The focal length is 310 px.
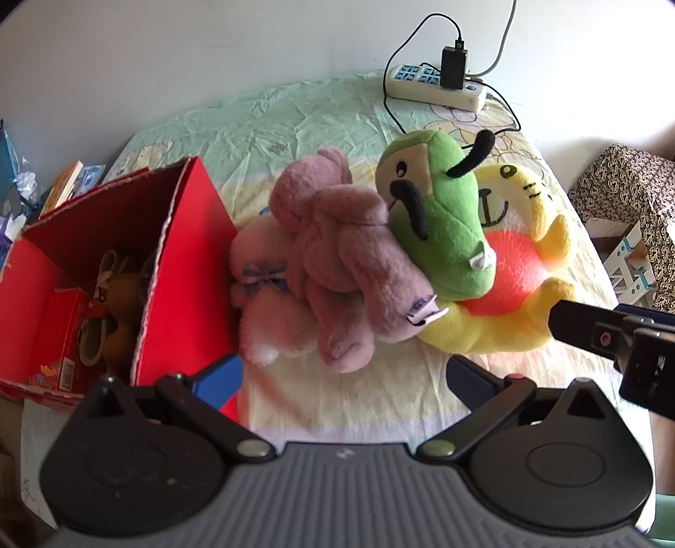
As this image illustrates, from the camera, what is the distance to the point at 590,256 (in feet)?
0.90

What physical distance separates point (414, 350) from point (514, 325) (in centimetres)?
8.8

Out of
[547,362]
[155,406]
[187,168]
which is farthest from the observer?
[547,362]

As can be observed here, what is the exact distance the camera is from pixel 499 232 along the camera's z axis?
21.8 centimetres

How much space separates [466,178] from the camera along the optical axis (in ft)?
0.60

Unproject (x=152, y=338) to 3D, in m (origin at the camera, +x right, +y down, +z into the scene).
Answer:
(-0.106, 0.032, 0.145)

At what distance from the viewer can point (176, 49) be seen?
0.42 meters

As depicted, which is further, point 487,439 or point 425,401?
point 425,401

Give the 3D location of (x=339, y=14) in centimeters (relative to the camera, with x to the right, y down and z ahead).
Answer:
(-1.5, -48.4, 41.9)

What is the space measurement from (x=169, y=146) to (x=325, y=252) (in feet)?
1.57

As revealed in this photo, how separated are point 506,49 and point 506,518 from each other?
0.74m

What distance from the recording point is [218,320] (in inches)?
9.26

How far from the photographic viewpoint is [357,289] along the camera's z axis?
0.643 ft

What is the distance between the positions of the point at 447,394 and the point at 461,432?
0.18 m

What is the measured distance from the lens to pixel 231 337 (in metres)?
0.26

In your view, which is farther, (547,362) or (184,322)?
(547,362)

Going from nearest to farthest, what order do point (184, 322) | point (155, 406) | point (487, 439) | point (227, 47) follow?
point (487, 439) < point (155, 406) < point (184, 322) < point (227, 47)

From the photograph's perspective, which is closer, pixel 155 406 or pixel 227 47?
pixel 155 406

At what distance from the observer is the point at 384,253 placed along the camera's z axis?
17.4 cm

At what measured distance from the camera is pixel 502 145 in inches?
14.93

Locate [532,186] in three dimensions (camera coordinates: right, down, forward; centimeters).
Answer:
(14.8, -7.6, 21.4)

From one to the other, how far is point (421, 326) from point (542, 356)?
0.502 ft

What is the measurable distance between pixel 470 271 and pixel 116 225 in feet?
1.06
